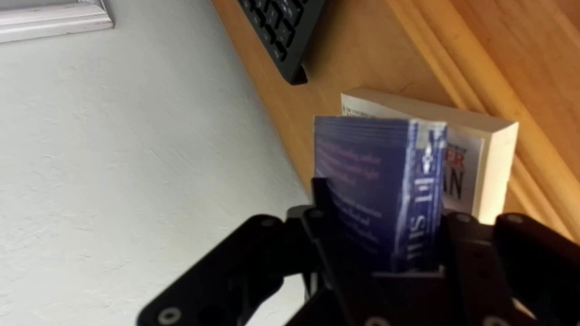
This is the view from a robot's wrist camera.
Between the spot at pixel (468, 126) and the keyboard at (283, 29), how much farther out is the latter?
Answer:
Approx. 90 mm.
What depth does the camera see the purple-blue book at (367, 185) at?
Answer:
Approx. 121 mm.
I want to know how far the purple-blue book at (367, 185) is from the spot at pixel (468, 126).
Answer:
Approx. 64 mm.
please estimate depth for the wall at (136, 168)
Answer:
Approx. 352 mm.
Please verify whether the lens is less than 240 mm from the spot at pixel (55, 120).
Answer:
No.
